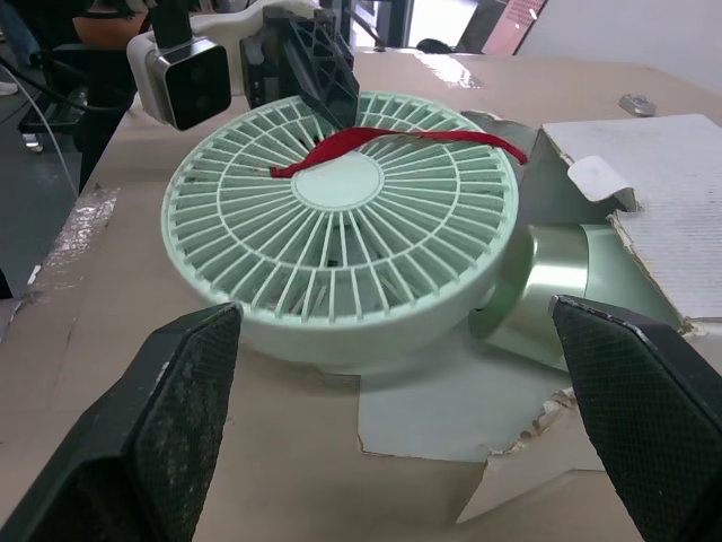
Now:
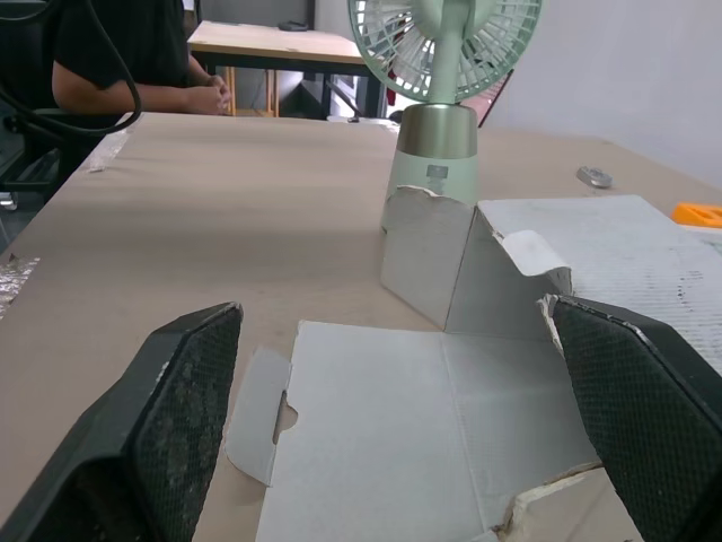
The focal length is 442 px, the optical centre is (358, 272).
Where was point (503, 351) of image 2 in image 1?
hidden
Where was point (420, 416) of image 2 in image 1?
hidden
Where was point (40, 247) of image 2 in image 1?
[116, 178]
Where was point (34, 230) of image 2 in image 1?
[107, 162]
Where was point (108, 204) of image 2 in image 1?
[168, 137]
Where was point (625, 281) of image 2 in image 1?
[688, 196]
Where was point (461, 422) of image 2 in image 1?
hidden
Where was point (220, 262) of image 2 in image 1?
hidden
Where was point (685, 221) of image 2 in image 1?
out of view
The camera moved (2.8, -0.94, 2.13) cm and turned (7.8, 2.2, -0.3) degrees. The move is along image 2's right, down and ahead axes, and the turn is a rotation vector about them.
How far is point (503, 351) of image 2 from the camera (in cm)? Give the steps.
Match in image 1: hidden, so can't triangulate
Depth by eye ≈ 24.9 cm
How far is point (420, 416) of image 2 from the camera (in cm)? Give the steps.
Match in image 1: hidden, so can't triangulate
Depth by eye ≈ 20.3 cm
